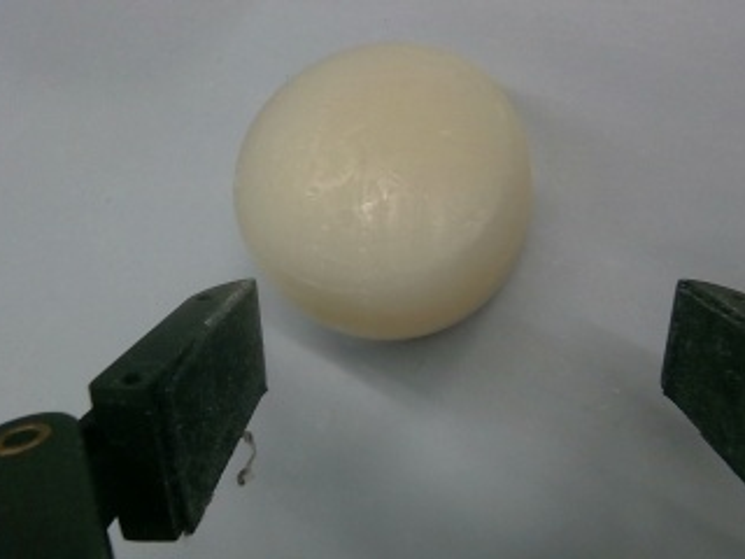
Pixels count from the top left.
1. how wide the soap @ (385, 189) is? No need to be exact. Spell it out.
Sixty-four millimetres.
2. What's the depth of the soap @ (385, 189) in this frame? No need to be exact. Spell it out.
One hundred one millimetres.
